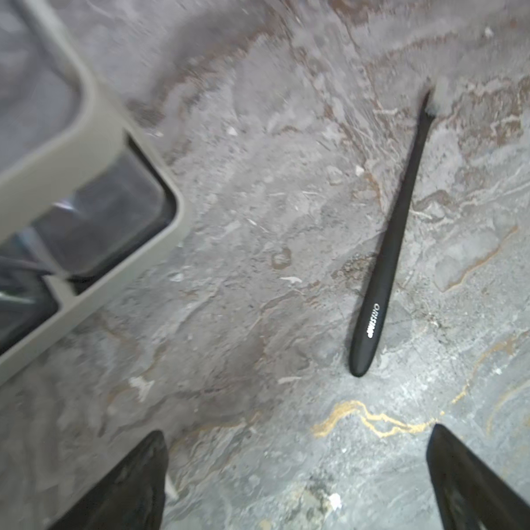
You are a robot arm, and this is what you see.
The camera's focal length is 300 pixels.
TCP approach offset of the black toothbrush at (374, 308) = 9 cm.
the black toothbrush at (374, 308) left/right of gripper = Right.
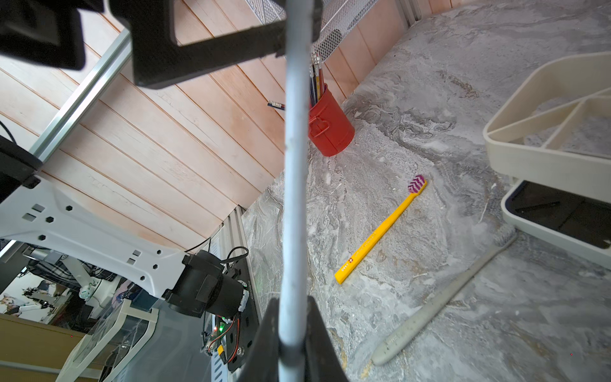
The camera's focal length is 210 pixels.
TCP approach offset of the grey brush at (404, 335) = 7 cm.
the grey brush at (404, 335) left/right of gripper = Right.
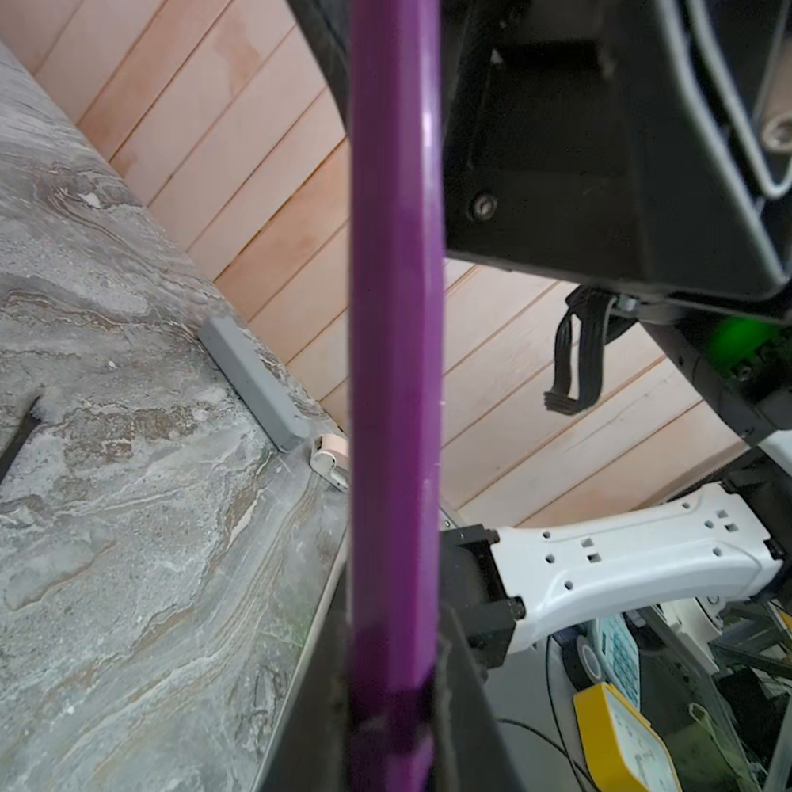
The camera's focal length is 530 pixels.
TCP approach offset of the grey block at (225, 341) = 38 cm.
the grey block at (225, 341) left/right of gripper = Left.
